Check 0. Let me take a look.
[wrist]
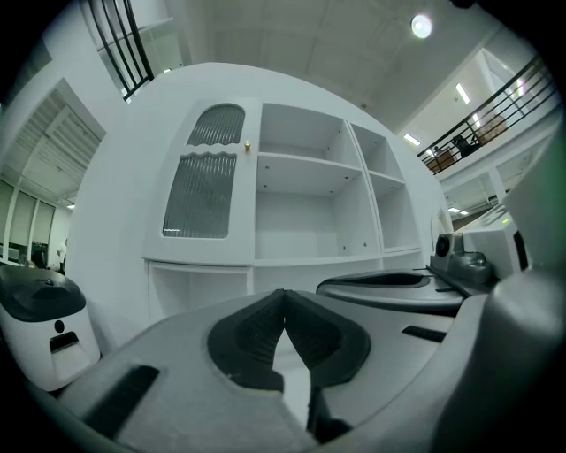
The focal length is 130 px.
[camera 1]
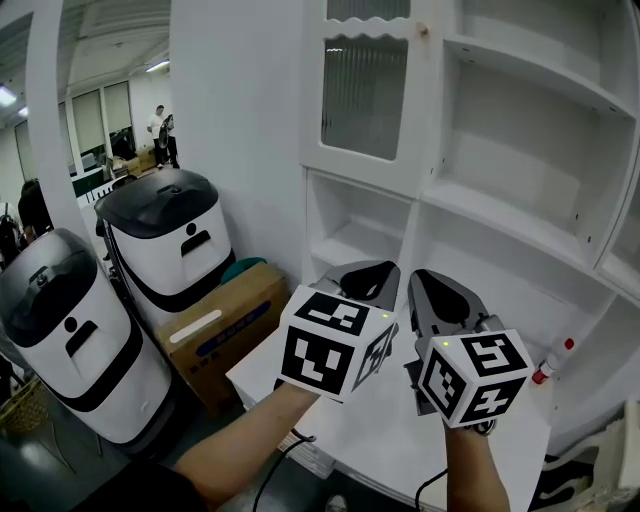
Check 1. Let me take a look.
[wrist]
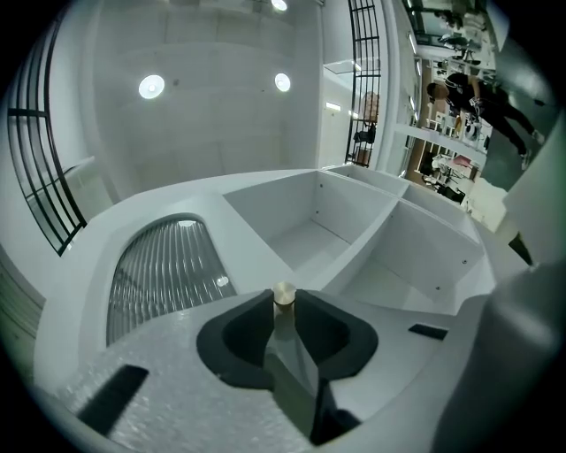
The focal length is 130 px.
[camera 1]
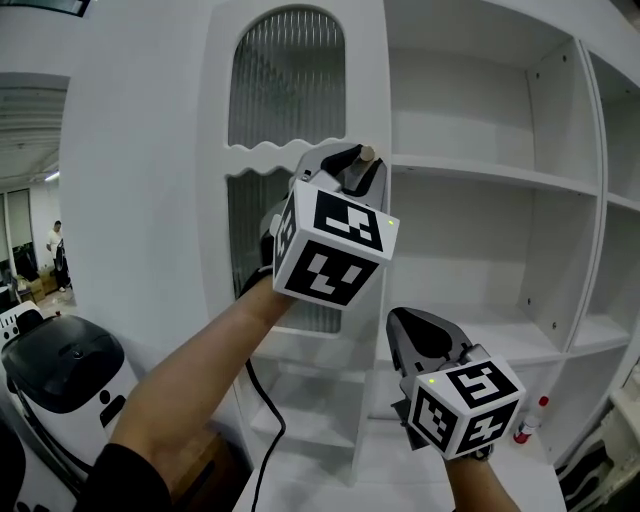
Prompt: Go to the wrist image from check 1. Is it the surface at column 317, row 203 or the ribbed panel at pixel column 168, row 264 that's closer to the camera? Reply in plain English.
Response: The ribbed panel at pixel column 168, row 264, by the look of it.

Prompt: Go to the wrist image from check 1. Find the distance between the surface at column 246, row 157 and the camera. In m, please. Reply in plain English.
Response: The surface at column 246, row 157 sits about 3.744 metres away.

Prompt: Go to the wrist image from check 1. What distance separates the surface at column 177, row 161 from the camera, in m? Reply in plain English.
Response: Looks like 2.773 metres.

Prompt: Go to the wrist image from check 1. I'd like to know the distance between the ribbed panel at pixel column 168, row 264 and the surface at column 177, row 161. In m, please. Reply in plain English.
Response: The distance is about 4.121 metres.

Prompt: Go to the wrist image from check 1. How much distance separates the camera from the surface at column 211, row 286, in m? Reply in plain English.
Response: Estimated at 0.125 metres.

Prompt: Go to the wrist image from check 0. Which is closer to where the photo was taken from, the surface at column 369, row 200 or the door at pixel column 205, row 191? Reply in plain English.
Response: The door at pixel column 205, row 191, I think.

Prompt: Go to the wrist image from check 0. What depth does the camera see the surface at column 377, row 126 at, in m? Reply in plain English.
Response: The depth is 1.068 metres.

